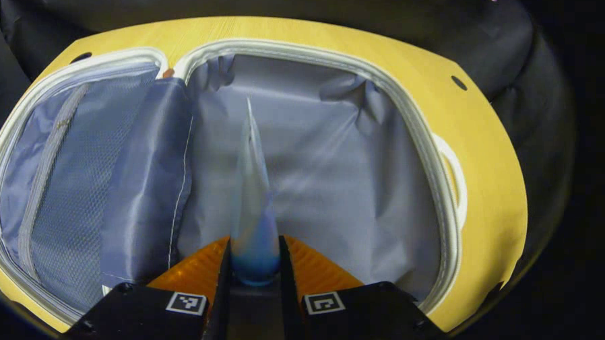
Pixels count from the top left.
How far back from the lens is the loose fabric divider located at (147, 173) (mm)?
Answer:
93 millimetres.
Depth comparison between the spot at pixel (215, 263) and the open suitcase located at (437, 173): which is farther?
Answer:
The open suitcase located at (437, 173).
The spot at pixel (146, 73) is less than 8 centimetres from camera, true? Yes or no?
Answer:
No.
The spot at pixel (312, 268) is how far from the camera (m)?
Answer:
0.105 metres.
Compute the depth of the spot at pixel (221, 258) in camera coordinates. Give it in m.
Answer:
0.108 metres.
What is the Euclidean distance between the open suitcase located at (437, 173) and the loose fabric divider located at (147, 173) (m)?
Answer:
0.199 metres.
